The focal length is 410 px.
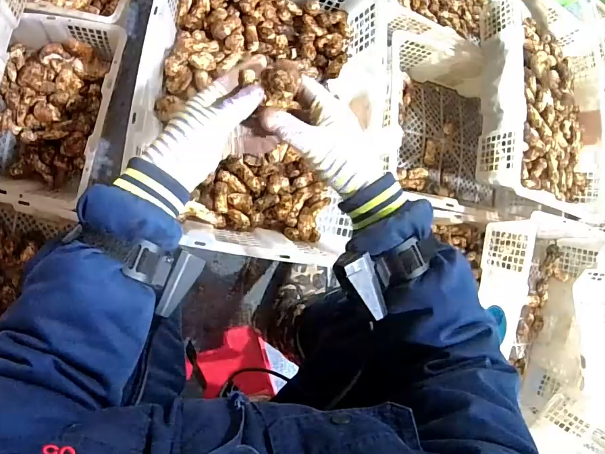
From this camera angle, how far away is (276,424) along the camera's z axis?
282 mm

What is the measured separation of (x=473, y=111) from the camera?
3.500 ft

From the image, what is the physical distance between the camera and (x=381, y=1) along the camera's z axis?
618mm

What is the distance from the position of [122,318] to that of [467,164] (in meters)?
0.990

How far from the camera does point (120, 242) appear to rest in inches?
12.47

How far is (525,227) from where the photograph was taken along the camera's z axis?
2.430ft

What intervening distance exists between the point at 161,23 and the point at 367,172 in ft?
1.259

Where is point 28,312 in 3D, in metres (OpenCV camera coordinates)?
(-0.209, 0.068, 0.265)

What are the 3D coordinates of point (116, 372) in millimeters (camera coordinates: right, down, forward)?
(-148, 121, 300)

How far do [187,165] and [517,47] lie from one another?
750 millimetres

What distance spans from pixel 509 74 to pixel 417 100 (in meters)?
0.287

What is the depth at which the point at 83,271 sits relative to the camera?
0.287 m

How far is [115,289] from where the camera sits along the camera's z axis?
1.001 ft

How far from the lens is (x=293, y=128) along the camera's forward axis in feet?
1.276

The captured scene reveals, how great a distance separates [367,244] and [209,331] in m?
0.586

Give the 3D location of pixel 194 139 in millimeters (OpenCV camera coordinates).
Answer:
(-94, -78, 351)

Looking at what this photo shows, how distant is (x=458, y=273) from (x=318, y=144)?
0.183 meters

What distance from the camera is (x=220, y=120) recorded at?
36.0 centimetres
